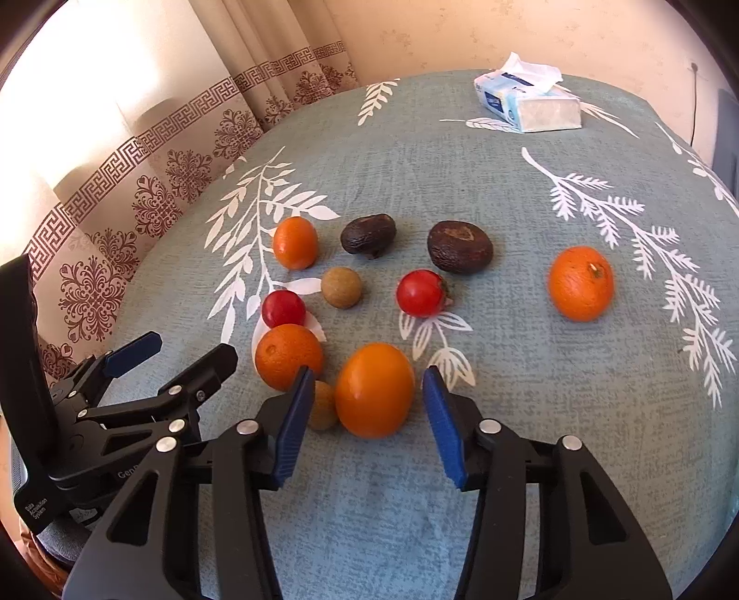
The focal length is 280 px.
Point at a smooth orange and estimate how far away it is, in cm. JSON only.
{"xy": [375, 384], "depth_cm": 11.4}
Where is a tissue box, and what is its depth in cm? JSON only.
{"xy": [530, 109], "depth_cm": 21.3}
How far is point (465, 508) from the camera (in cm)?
9.3
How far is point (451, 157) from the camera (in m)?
0.244
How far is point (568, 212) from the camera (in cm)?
16.4
